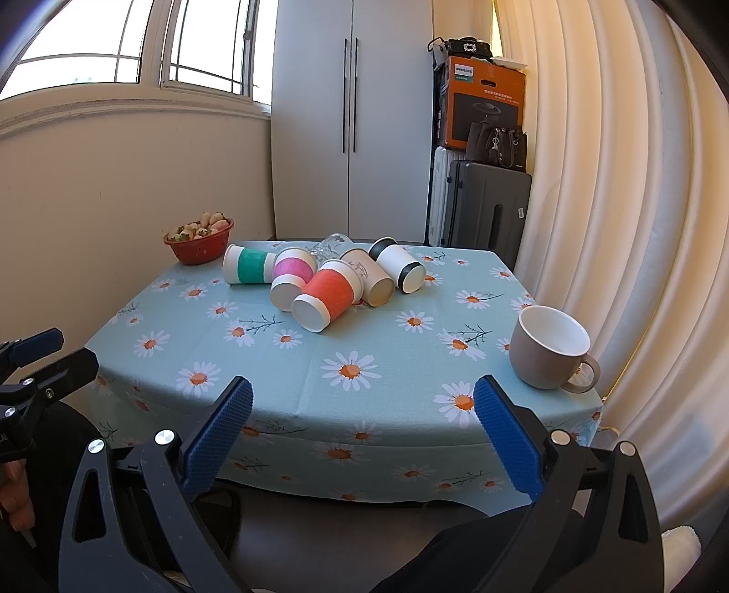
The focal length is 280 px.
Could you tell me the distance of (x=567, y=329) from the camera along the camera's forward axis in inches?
11.38

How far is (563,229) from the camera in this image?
0.889 m

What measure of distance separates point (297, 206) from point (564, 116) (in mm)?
1634

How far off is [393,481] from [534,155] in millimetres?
1444

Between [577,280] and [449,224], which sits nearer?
[577,280]

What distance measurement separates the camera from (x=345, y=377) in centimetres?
30.9

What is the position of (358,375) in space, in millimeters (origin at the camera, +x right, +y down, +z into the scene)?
(-3, 82, 312)

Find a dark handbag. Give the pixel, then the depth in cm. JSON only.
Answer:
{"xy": [499, 146], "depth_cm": 103.1}

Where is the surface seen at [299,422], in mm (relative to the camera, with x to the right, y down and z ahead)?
(-62, 120, 260)

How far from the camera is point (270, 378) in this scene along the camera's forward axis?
301mm

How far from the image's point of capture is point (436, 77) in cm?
122.3

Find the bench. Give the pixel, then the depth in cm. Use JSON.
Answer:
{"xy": [319, 365], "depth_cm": 32.4}

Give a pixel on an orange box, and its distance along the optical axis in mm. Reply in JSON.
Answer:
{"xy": [490, 103], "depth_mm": 1058}

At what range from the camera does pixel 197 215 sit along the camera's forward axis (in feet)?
3.298

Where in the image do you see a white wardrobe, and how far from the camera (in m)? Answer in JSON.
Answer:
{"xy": [351, 119], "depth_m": 1.426}

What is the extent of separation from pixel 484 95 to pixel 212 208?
4.814 feet

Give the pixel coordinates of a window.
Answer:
[137, 46]

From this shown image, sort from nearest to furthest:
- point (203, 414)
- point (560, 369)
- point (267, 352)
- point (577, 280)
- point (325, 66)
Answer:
point (203, 414) < point (560, 369) < point (267, 352) < point (577, 280) < point (325, 66)

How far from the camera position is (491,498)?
328 mm

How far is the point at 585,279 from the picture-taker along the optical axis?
78.2 cm

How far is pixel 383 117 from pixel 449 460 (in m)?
1.723

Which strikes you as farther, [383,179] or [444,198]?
[383,179]
